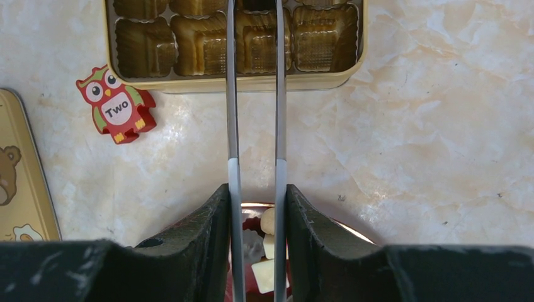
### Along the direction of approach, how far does the bear-printed lid at 28,223 lie ahead of the tips? A rough figure will do.
I'd say 4 cm.

### Need to know: does aligning with the bear-printed lid at 28,223 require a leftward move of the jaws? True or false?
true

